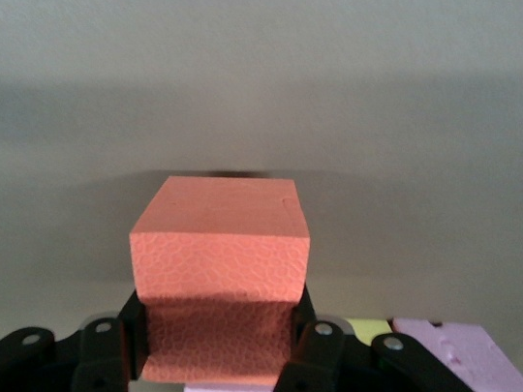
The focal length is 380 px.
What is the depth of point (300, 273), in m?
0.12
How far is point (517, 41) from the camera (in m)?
0.18
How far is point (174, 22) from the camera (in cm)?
18.0
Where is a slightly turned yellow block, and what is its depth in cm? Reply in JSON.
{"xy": [367, 329], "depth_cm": 23.3}
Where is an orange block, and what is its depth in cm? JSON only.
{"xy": [219, 245], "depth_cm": 12.1}
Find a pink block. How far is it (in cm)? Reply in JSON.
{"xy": [464, 346], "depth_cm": 22.3}
